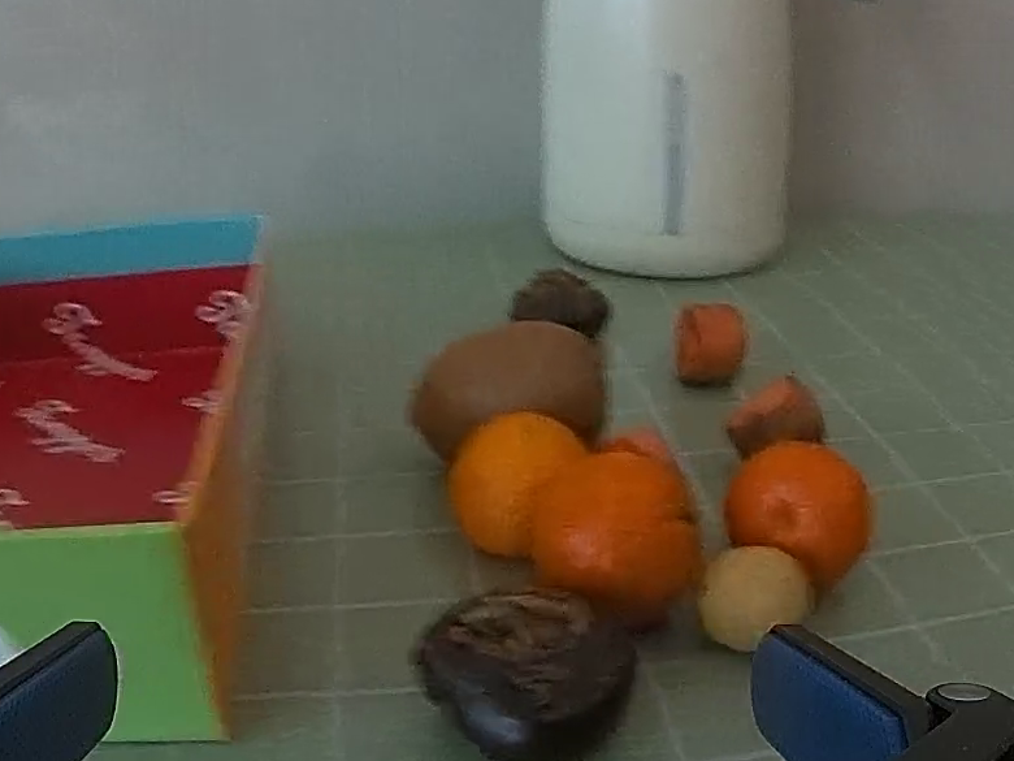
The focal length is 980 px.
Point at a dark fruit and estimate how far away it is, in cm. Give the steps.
Location: (536, 677)
Opposite edges: (469, 598), (601, 740)
Apparent span = √((601 − 469)² + (740 − 598)²) = 194 px
True span ≈ 4.1 cm
Distance from the camera = focal length × true span / apparent span = 980 × 4.1 / 194 = 20.7 cm
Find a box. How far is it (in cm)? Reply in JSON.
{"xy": [8, 441], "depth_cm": 33.7}
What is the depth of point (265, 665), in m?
0.229
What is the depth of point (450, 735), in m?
0.206
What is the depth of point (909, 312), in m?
0.426
